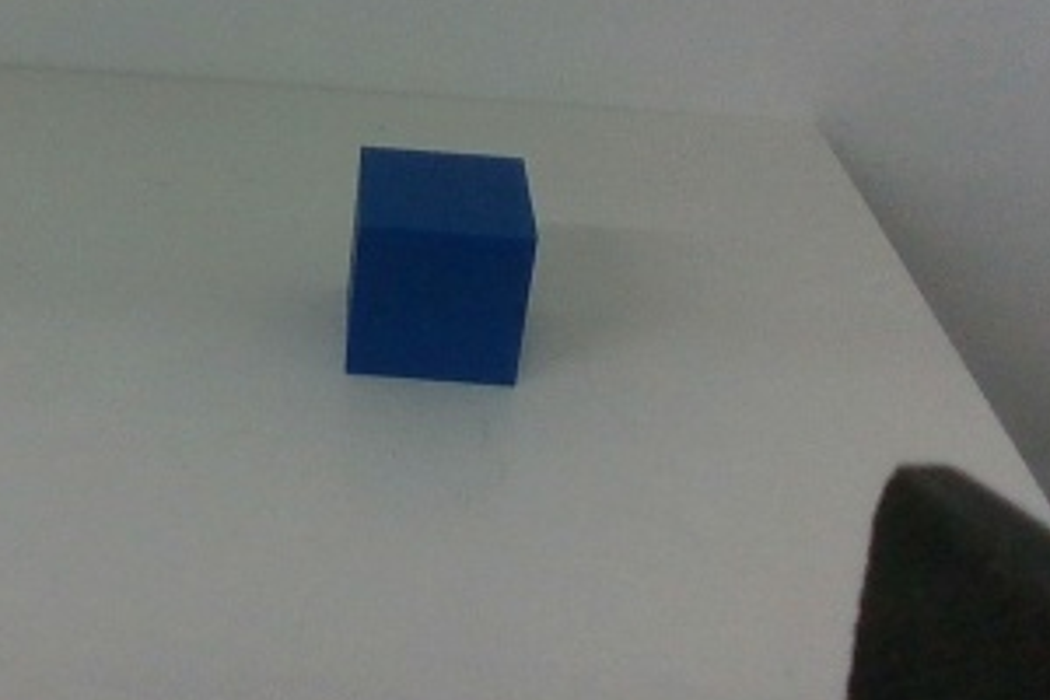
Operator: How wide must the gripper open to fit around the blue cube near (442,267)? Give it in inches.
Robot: 2.0 in.
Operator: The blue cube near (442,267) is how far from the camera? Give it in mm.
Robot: 441 mm.
